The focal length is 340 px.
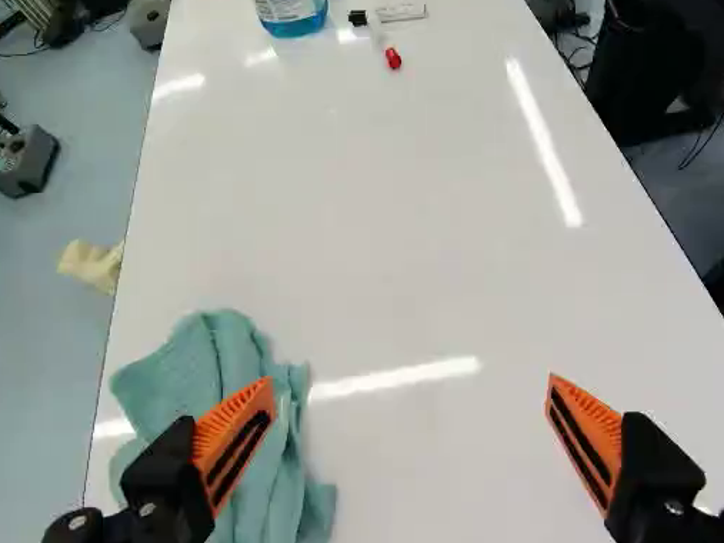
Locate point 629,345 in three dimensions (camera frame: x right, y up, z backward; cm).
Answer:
(22.9, -6.2, -26.2)

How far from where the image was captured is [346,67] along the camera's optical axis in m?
0.534

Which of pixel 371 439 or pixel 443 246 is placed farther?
pixel 443 246

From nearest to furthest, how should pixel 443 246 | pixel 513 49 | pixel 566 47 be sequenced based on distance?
pixel 443 246, pixel 513 49, pixel 566 47

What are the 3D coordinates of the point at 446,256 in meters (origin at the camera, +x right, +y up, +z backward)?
(0.087, 0.015, -0.346)

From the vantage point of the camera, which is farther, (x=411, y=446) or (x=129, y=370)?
(x=129, y=370)

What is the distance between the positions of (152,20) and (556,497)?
113.43 inches

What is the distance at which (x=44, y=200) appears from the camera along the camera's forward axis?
1.959 metres

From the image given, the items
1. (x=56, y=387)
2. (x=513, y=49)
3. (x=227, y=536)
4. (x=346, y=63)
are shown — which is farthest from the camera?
(x=56, y=387)

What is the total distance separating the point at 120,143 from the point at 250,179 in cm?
197.5

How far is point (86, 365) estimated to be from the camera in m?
1.391

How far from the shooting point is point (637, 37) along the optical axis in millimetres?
1008

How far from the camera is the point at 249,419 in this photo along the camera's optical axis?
157mm

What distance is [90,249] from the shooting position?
1.561 m

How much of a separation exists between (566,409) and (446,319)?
0.176m

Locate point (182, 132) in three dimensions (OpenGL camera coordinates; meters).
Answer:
(-0.250, 0.194, -0.543)

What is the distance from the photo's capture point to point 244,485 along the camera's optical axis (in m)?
0.254

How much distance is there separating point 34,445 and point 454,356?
1.681m

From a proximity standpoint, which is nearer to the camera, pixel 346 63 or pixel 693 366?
pixel 693 366

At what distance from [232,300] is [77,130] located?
8.037ft

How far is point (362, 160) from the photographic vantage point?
0.438 m

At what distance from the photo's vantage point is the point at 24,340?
1.536 meters

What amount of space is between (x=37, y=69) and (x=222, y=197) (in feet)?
10.946
